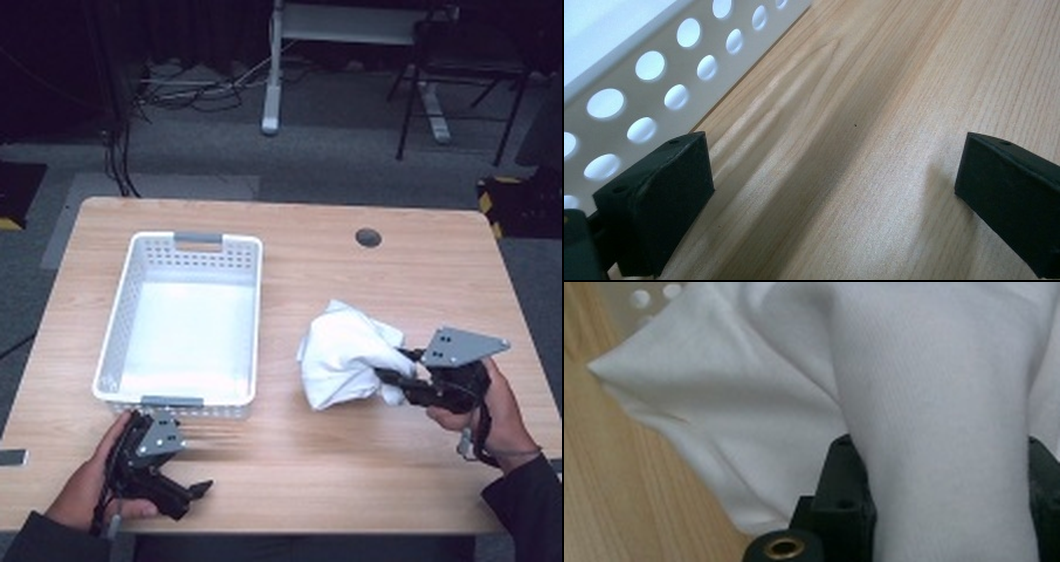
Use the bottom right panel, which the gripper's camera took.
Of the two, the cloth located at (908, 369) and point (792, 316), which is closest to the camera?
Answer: The cloth located at (908, 369).
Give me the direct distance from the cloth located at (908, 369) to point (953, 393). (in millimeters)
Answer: 9 millimeters.
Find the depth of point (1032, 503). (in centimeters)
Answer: 7.5 centimeters.
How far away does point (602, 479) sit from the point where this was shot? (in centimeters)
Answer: 22.3 centimeters.
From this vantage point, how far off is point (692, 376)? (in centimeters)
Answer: 13.0 centimeters.
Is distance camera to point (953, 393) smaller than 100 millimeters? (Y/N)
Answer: Y.
